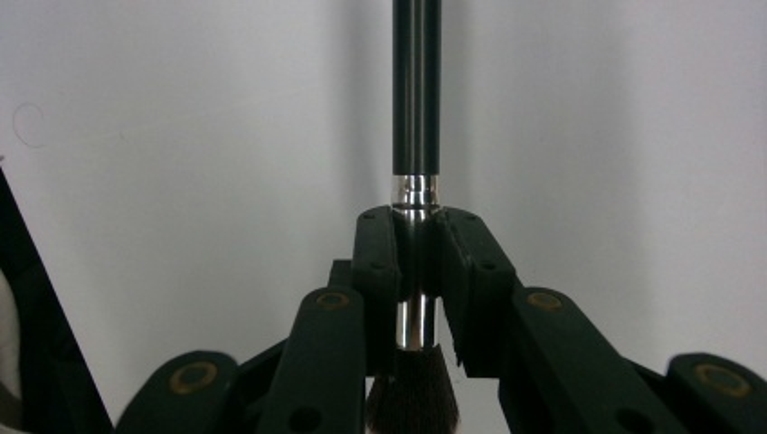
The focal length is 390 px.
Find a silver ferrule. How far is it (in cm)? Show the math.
Location: (413, 198)
Edge pixels: (416, 176), (416, 349)
Apparent size = 349 − 176 = 173 px
Physical size ≈ 3.9 cm
Distance = focal length × physical size / apparent size = 390 × 3.9 / 173 = 8.8 cm
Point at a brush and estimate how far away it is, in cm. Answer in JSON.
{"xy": [411, 398], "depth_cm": 8.1}
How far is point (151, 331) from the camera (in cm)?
14.8
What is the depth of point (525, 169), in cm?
13.8
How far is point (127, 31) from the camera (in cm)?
12.8
